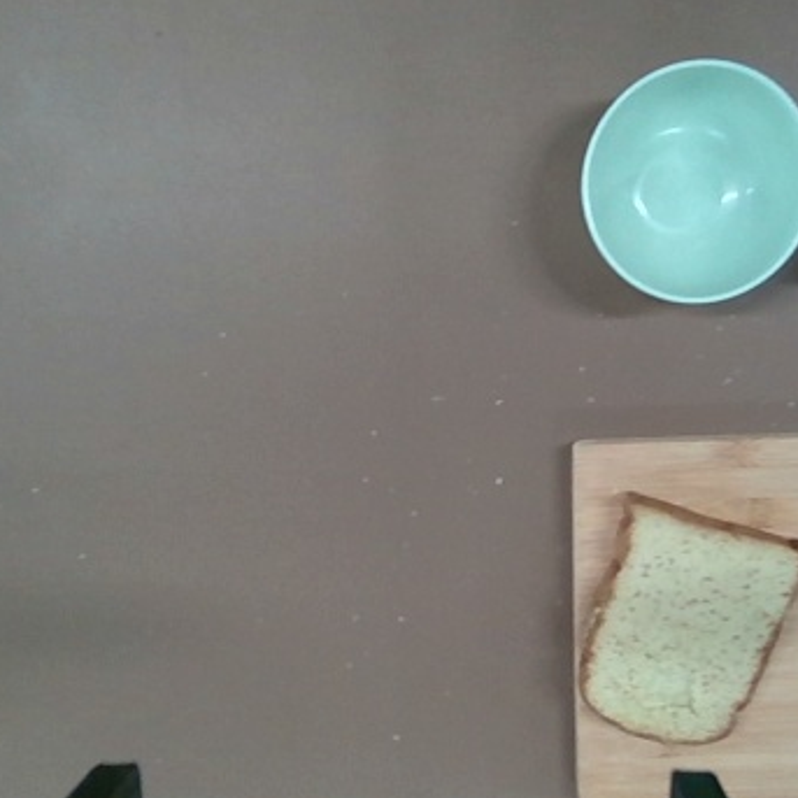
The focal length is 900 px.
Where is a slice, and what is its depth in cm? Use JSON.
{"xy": [696, 589], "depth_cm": 53.2}
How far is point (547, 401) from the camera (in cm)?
53.8
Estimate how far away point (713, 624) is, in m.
0.54
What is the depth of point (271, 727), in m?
0.59
